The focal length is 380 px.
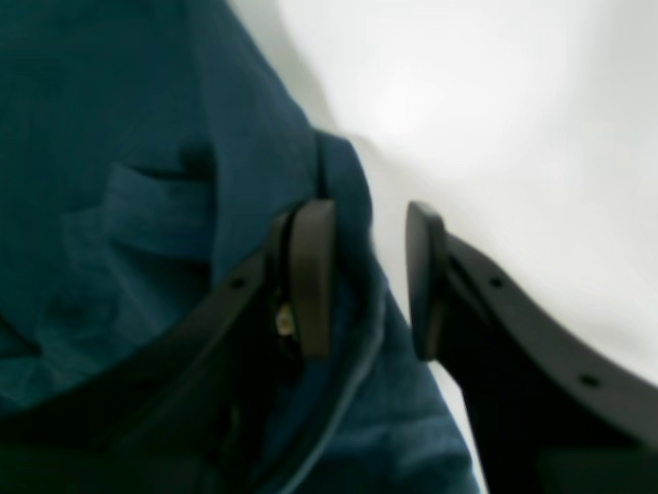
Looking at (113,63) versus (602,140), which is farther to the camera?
(113,63)

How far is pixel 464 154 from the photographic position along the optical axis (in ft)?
0.432

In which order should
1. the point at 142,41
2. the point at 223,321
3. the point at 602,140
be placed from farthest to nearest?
the point at 142,41 → the point at 602,140 → the point at 223,321

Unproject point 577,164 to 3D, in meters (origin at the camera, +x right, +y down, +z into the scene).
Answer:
(0.083, -0.027, 0.117)

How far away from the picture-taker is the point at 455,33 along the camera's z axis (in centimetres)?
12.8

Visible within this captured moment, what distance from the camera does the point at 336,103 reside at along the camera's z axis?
0.492 feet

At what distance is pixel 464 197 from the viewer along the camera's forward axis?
133 mm

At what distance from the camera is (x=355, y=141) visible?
148 millimetres

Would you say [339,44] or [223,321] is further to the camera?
[339,44]

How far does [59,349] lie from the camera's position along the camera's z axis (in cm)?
17.8

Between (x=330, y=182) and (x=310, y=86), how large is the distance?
0.171 ft

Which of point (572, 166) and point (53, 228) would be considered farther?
point (53, 228)

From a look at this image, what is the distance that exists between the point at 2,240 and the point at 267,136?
6.10 inches

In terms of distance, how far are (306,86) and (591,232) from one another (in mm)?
120

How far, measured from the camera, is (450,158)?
134mm

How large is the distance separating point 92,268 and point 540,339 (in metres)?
0.183

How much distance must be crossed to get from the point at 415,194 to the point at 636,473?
0.114 m

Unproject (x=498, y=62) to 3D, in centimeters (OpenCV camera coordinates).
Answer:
(5.8, -6.4, 12.3)

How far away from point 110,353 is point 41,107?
11.3cm

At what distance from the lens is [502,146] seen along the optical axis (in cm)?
12.6

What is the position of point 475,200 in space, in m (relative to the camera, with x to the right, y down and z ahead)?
(0.053, -0.017, 0.132)

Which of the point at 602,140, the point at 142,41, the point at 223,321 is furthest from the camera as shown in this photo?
the point at 142,41

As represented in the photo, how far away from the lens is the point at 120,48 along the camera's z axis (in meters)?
0.161
